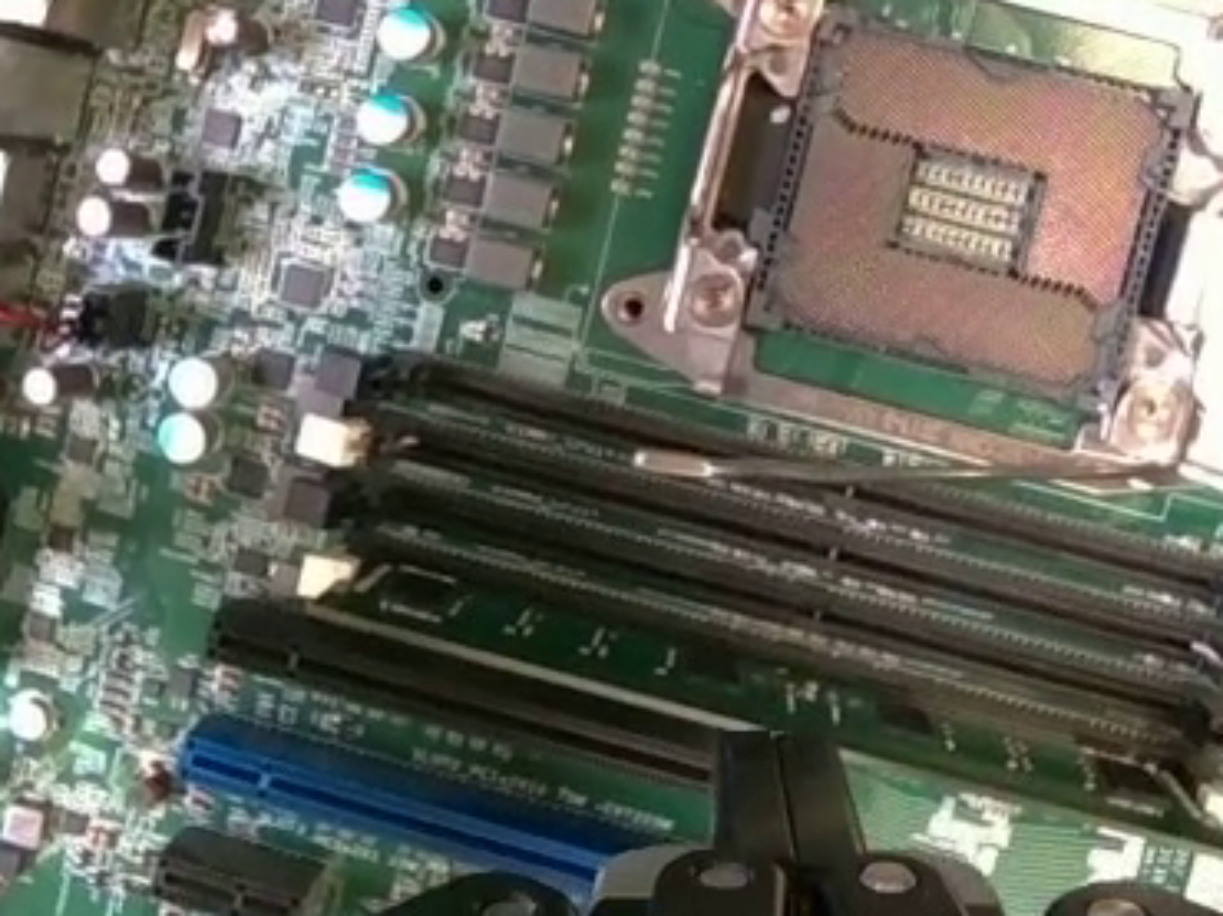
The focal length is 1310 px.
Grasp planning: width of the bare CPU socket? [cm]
5.7 centimetres
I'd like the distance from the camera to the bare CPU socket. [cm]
20.7 centimetres
